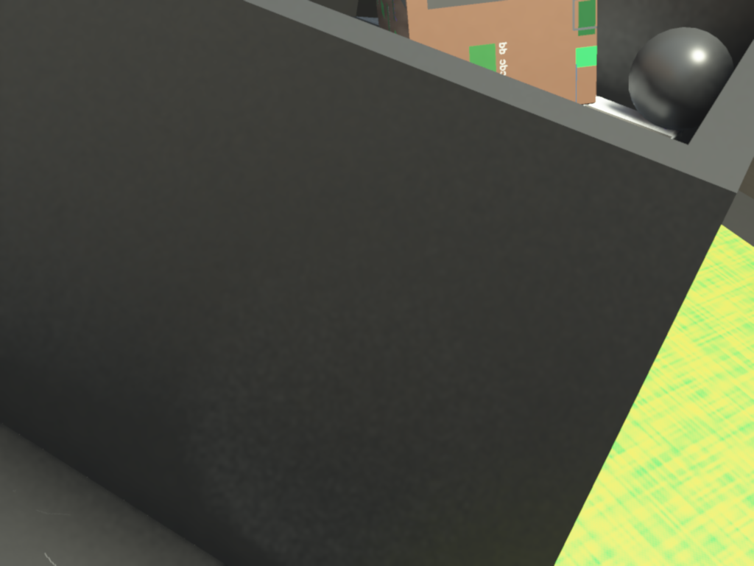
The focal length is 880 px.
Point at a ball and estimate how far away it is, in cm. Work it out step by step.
Pixel: (679, 77)
Endpoints: (649, 121), (704, 31)
Size in pixels = √((704 - 649)² + (121 - 31)²) = 105 px
Physical size ≈ 5.5 cm
Distance from the camera = focal length × physical size / size in pixels = 880 × 5.5 / 105 = 46.1 cm
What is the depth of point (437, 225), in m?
0.211
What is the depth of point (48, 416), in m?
0.351
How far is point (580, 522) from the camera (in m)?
0.382
